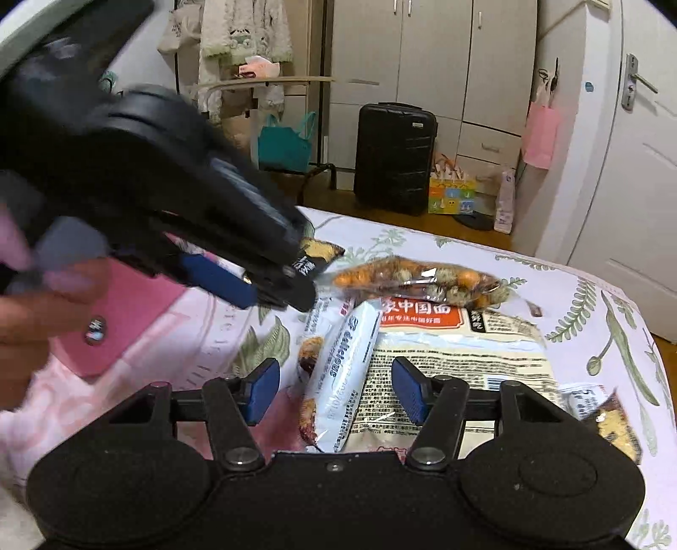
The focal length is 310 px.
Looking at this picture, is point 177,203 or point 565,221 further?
point 565,221

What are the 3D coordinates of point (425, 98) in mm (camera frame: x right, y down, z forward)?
(472, -1008, 1360)

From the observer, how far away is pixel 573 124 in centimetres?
73.6

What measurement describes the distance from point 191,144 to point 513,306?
0.859ft

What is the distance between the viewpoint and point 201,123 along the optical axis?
74 millimetres

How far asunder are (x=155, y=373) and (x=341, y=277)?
169mm

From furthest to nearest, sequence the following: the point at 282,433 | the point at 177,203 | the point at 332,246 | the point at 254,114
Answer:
the point at 254,114
the point at 332,246
the point at 282,433
the point at 177,203

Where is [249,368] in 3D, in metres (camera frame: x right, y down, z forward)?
(-0.061, 0.055, 0.221)

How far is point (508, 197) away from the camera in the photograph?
1409 mm

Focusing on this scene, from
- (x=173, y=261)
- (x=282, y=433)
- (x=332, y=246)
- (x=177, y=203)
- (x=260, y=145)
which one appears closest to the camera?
(x=177, y=203)

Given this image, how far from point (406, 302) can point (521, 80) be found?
1.695 m

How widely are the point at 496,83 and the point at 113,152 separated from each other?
1777 millimetres

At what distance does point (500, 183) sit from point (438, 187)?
1.153 feet

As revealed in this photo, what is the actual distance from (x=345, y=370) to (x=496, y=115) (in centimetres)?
171.2

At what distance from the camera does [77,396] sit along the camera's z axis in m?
0.184

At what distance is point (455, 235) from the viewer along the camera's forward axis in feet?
4.717

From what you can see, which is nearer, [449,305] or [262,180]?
[262,180]

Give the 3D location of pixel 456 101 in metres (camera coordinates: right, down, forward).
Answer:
(0.635, -0.990, 1.324)

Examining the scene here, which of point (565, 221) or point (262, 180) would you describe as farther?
point (565, 221)

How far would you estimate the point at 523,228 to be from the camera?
1.271 meters

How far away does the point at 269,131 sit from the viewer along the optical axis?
136.1 centimetres

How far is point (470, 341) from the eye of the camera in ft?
0.647

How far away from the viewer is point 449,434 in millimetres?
64
